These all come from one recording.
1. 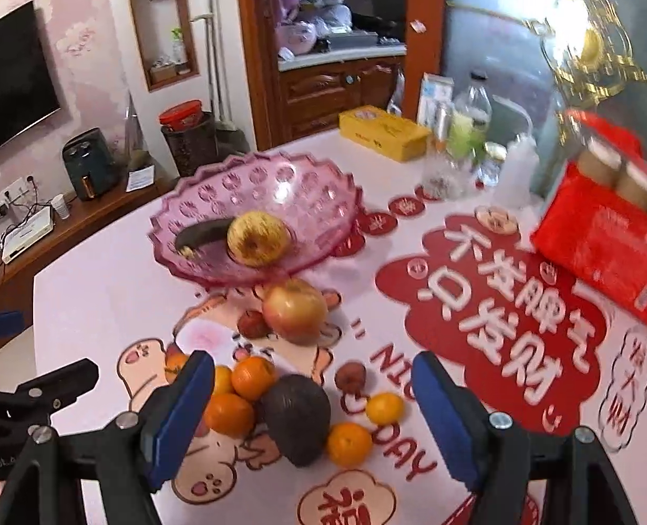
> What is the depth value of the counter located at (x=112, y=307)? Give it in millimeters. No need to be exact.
364 mm
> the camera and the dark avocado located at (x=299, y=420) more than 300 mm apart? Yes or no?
No
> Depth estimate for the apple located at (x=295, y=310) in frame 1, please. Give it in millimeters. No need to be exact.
299 mm
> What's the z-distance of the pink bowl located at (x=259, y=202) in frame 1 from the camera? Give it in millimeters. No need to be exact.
481 mm
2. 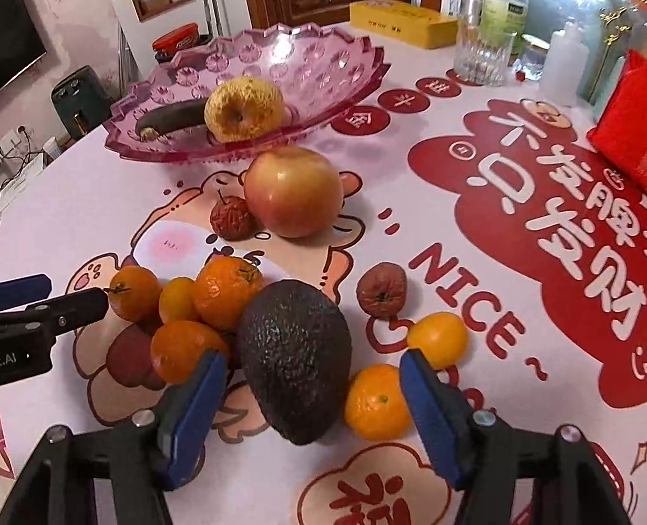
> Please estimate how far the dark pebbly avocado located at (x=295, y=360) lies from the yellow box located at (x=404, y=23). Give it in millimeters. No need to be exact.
530 mm
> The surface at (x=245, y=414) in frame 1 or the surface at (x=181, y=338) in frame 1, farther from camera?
The surface at (x=181, y=338) in frame 1
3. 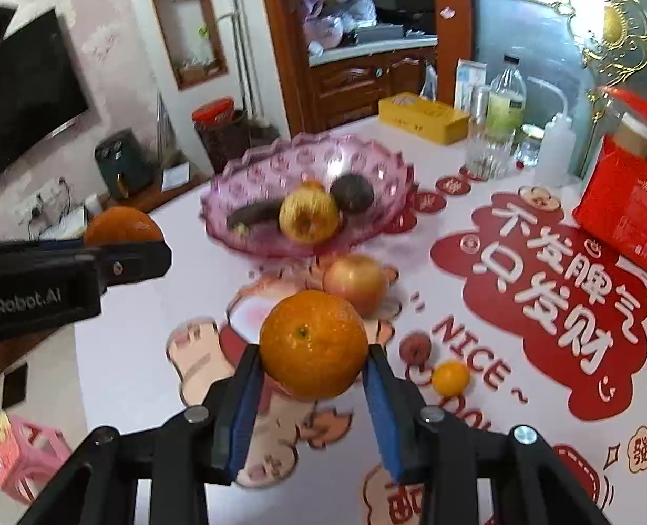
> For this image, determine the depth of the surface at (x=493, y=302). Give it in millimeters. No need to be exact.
321 mm
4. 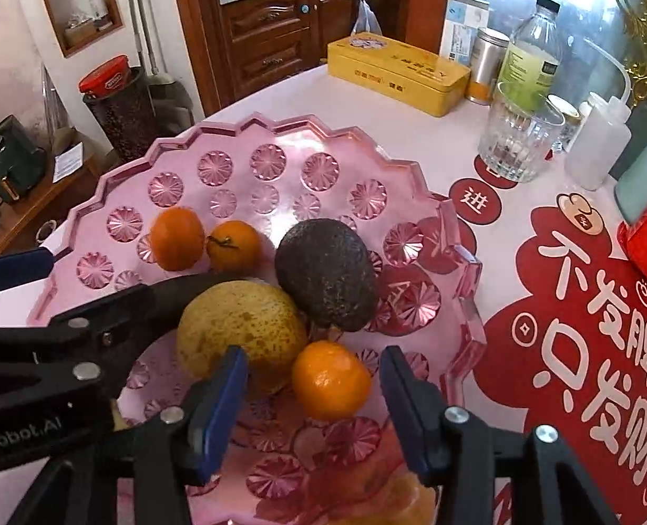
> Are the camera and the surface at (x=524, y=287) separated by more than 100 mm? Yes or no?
Yes
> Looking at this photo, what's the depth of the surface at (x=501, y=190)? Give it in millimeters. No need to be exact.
293 mm
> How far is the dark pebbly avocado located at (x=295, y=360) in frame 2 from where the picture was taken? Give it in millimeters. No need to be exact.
136 mm
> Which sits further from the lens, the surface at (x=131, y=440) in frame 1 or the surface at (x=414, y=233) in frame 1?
The surface at (x=414, y=233) in frame 1
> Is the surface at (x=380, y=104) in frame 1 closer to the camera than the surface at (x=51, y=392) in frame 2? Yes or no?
No
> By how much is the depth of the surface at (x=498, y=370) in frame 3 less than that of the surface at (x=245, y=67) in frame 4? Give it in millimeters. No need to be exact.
814 mm
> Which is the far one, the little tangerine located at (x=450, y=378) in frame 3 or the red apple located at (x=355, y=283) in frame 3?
The red apple
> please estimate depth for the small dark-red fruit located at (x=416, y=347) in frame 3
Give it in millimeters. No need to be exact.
272 mm
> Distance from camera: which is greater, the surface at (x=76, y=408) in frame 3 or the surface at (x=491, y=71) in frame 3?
The surface at (x=76, y=408) in frame 3
